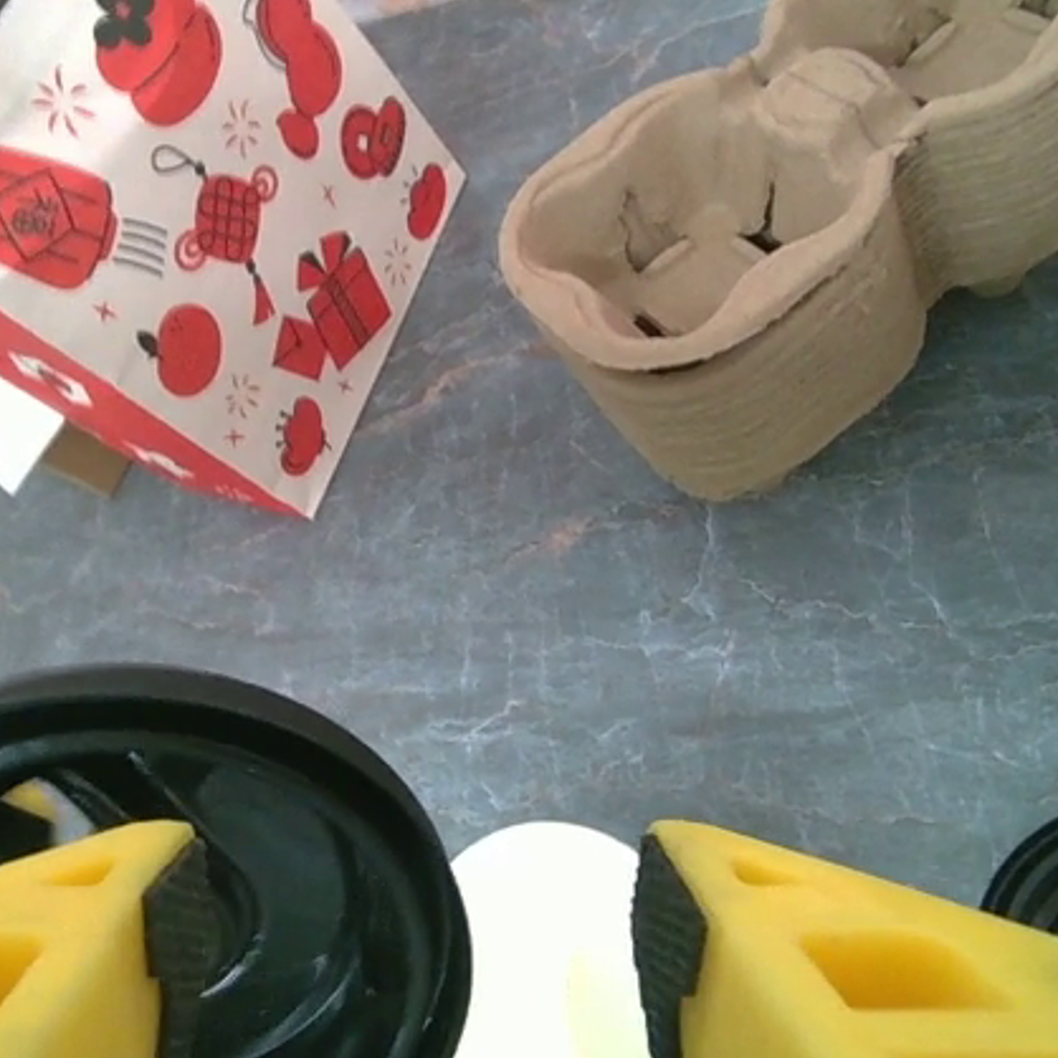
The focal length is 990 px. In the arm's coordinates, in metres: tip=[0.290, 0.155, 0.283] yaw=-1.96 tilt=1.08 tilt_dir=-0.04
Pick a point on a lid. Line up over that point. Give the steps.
Lid: at (337, 1001)
Going straight down, the gripper lands at: (903, 997)
Error right in the image ≈ -0.041 m
Error up in the image ≈ -0.008 m
Image right, in the arm's axes = (cos(yaw), sin(yaw)) = (cos(-1.96), sin(-1.96)) = (-0.379, -0.925)
Image up, in the arm's axes = (-sin(yaw), cos(yaw)) = (0.925, -0.379)
Move = error right × image right + error up × image up = -0.041 × (-0.379, -0.925) + (-0.008) × (0.925, -0.379) = (0.008, 0.041) m
New position = tip + move = (0.290, 0.155) + (0.008, 0.041) = (0.298, 0.196) m
Length of the move = √(0.008² + 0.041²) = 0.042 m
Already lined up (within 0.02 m)? 0.042 ≥ 0.02, so no
